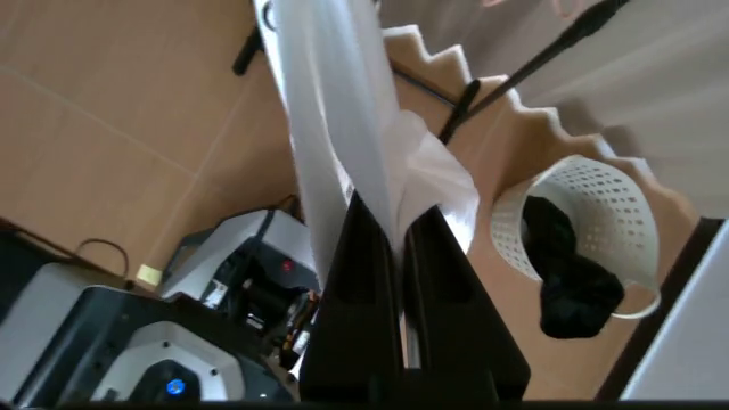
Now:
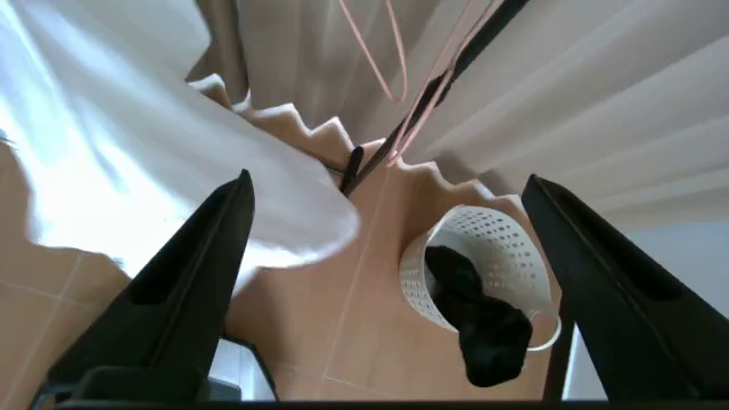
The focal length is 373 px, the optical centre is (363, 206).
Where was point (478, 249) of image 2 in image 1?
[582, 209]
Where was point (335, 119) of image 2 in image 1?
[457, 47]
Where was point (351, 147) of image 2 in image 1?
[468, 79]
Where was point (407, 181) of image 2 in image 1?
[519, 124]
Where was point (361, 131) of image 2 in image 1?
[482, 64]
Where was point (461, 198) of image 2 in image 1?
[578, 150]
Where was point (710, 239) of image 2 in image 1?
out of view
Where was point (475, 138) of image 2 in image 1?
[613, 85]
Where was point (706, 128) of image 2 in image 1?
out of view
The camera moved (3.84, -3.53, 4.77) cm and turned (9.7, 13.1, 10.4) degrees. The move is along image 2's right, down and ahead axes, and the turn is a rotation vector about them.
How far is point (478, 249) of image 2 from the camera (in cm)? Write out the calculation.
Same point in image 1: (582, 209)
Lens distortion: small
With the camera's turn undone = (582, 209) rotated by (-9.7, -13.1, -10.4) degrees = (483, 240)
Shift in y = 240 - 249 = -9 px, too small to triangulate
Depth ≈ 136.6 cm
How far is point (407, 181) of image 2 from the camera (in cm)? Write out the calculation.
Same point in image 1: (519, 124)
Lens distortion: small
With the camera's turn undone = (519, 124) rotated by (-9.7, -13.1, -10.4) degrees = (414, 174)
Shift in x = 414 - 407 = 7 px, too small to triangulate
Depth ≈ 143.4 cm
